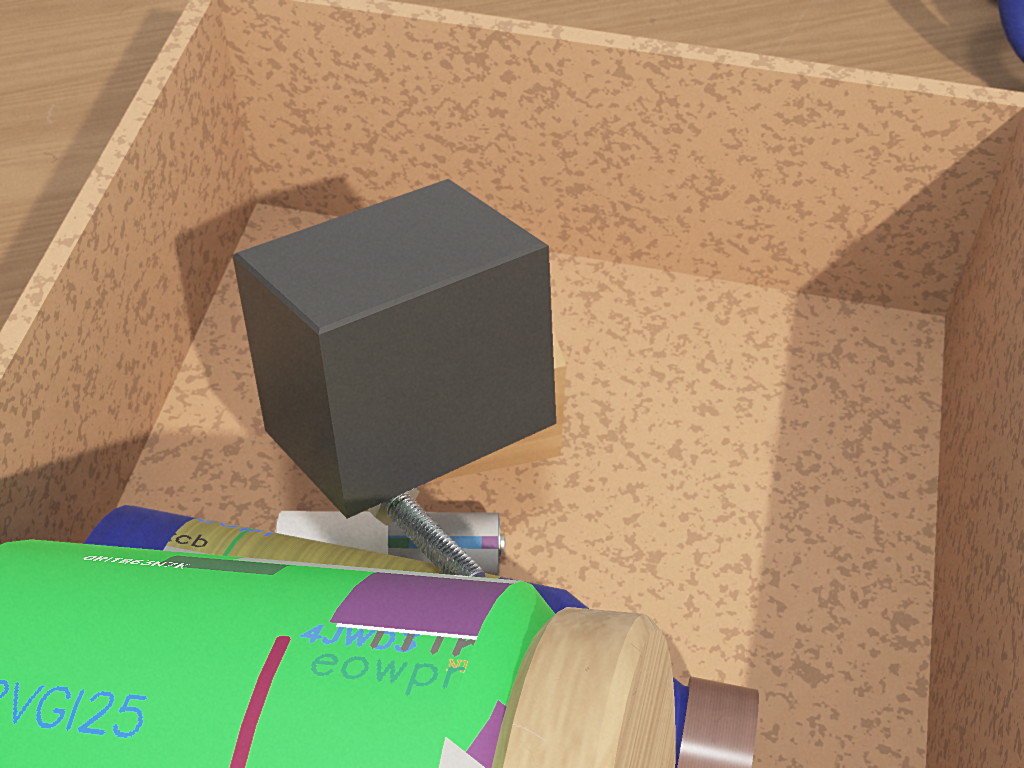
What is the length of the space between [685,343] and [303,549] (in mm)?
135

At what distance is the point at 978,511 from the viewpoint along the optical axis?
29.6cm

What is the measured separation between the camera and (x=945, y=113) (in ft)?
1.08

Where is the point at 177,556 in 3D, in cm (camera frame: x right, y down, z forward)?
(-5.0, 2.6, 21.6)

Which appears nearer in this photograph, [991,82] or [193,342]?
[193,342]

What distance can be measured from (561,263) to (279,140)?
8.2 cm

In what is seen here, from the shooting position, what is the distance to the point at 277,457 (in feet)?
1.15

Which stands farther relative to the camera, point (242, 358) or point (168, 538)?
point (242, 358)

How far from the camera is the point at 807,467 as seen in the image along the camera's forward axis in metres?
0.35

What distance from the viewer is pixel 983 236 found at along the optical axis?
345 mm

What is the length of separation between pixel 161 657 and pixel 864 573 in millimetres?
191

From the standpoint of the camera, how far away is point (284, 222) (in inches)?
15.73

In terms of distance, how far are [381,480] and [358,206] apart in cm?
14.5

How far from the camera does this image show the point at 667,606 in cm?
32.6

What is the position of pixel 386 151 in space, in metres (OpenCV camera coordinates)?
(-0.033, -0.061, 0.377)

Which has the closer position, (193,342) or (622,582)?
(622,582)

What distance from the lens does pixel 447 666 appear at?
0.600 feet
